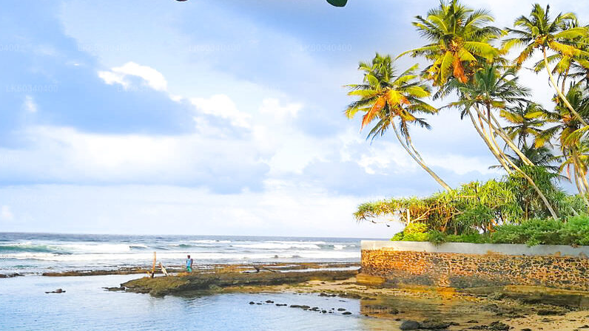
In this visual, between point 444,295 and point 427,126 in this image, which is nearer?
point 444,295

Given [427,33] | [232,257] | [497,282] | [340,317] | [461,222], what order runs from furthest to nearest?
[232,257], [427,33], [461,222], [497,282], [340,317]

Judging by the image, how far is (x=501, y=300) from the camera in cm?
1505

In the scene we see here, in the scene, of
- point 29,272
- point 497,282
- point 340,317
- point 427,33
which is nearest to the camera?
point 340,317

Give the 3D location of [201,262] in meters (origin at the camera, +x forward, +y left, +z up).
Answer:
(37.69, 6.87, -7.30)

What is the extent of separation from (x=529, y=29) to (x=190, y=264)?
61.4 ft

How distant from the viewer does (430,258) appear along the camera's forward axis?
18706 mm

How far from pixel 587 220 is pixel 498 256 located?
2.97 meters

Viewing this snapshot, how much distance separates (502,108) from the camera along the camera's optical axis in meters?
22.3

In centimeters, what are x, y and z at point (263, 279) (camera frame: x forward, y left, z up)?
(2396, 144, -549)

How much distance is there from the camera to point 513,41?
2067cm

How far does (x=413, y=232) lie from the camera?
20203 millimetres

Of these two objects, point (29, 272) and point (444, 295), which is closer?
point (444, 295)

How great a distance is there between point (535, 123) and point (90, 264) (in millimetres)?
29985

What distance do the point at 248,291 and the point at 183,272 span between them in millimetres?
7531

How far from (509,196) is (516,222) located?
41.2 inches

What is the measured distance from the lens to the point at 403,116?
80.4 ft

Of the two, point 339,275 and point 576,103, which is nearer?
point 576,103

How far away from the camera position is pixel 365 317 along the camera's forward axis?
1323 cm

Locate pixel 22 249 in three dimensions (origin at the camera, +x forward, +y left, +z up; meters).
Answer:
(44.47, 23.32, -7.31)

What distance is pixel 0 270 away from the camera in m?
28.7

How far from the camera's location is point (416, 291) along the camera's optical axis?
18209mm

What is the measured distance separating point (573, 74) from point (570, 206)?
17.4ft
